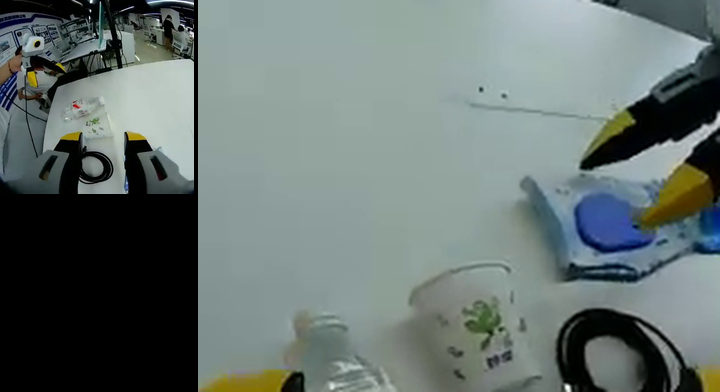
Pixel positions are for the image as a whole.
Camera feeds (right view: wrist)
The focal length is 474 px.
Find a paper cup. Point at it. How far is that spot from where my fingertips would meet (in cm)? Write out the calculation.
Where the fingertips would meet: at (482, 348), depth ≈ 12.4 cm
Paper cup: at (475, 331), depth ≈ 27.2 cm
Ahead = object depth − fingertip depth = 27.2 − 12.4 = 14.8 cm
Right of the fingertips ≈ -0.8 cm
Down from the fingertips ≈ 4.9 cm
Straight-line distance = √(ahead² + right² + down²) = √(14.8² + (-0.8)² + 4.9²) = 15.6 cm
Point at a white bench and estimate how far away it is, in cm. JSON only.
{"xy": [300, 118], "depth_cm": 44.2}
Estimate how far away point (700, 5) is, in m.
1.79
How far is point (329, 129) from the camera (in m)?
0.45
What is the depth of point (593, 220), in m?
0.48
